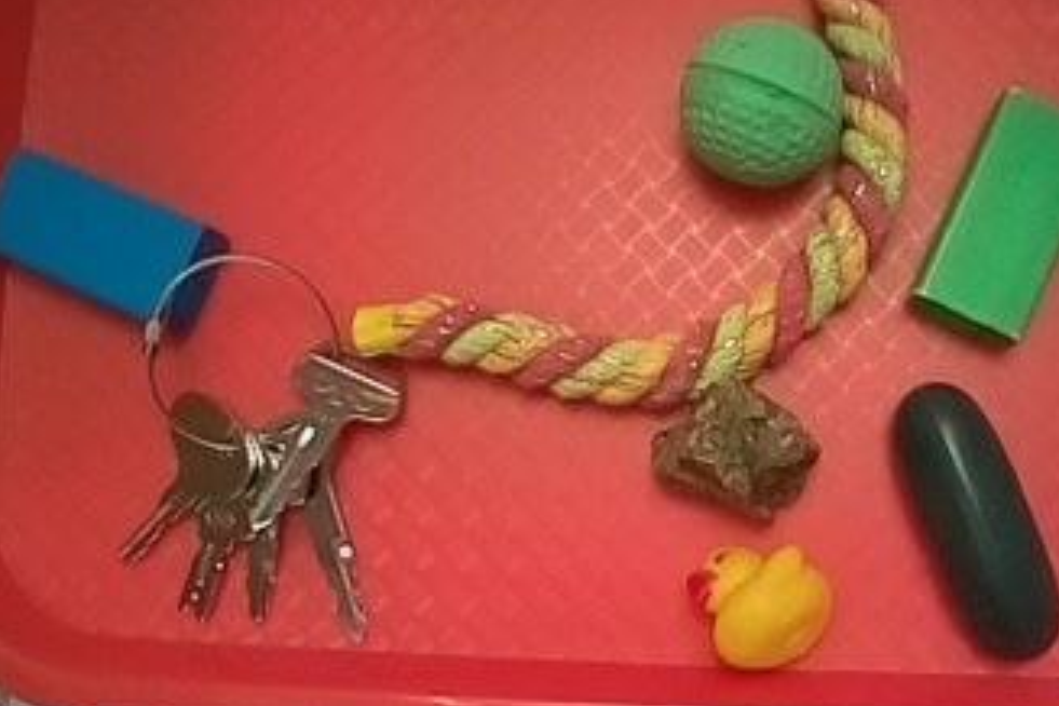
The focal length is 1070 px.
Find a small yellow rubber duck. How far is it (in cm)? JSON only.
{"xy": [765, 607], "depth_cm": 26.4}
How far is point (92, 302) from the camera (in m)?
0.288
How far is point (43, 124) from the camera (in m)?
0.292
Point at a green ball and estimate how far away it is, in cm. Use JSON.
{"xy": [759, 105], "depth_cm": 25.5}
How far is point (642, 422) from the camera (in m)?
0.281
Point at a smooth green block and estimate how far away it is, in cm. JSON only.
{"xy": [1015, 215], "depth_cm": 27.3}
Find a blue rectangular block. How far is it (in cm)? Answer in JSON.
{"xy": [98, 234], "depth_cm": 28.0}
